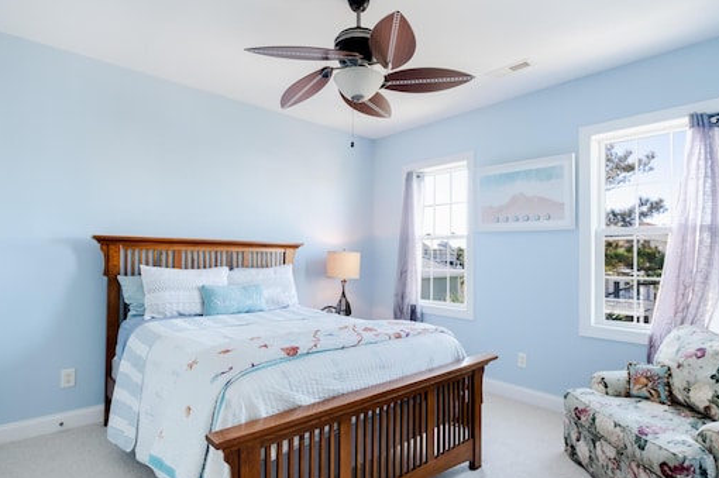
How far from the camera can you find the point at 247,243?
3.82 metres

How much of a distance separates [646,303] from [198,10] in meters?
3.66

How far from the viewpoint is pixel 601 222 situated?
3.30 metres

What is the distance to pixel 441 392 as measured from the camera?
230 centimetres

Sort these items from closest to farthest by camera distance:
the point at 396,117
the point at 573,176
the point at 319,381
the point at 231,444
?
the point at 231,444 < the point at 319,381 < the point at 573,176 < the point at 396,117

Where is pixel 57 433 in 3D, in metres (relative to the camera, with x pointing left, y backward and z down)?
(2.11, -2.79, 1.36)

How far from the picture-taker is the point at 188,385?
1.81 meters

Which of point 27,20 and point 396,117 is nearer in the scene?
point 27,20

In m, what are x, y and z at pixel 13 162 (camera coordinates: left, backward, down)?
(2.35, -2.79, -0.51)

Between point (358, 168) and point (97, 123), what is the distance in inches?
107

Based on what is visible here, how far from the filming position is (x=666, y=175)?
305cm

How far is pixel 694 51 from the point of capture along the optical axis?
9.21ft

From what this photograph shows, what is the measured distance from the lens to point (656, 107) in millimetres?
2950

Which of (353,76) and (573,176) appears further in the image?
(573,176)

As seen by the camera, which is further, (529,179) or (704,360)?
(529,179)

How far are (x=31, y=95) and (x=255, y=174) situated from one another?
1770 millimetres

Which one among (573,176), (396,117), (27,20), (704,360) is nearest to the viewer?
(704,360)

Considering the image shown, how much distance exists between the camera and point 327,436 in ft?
5.79

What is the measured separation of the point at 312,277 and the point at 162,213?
1685 millimetres

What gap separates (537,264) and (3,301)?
13.2 ft

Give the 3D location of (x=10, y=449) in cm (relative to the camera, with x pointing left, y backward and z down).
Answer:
(223, -256, 135)

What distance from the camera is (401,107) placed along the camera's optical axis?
4.02 m

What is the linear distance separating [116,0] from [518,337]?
3.80 meters
